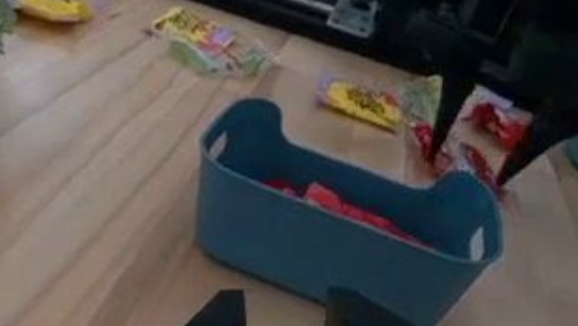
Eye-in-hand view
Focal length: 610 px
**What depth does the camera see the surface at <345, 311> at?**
9 cm

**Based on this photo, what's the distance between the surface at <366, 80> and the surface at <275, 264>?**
37 cm

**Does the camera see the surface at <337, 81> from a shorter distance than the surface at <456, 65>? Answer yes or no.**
No

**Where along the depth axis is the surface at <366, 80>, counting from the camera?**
64 cm

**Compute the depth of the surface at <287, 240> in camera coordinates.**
30 cm

